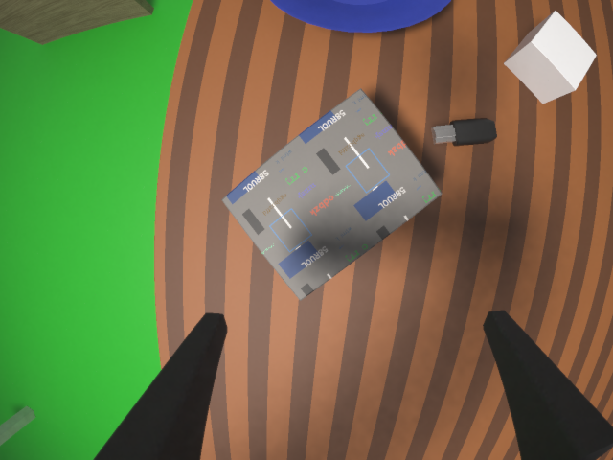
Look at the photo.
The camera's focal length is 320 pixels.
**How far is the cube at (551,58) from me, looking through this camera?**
14.6 cm

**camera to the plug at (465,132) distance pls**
19.3 cm

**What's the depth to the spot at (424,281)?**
22.1 cm

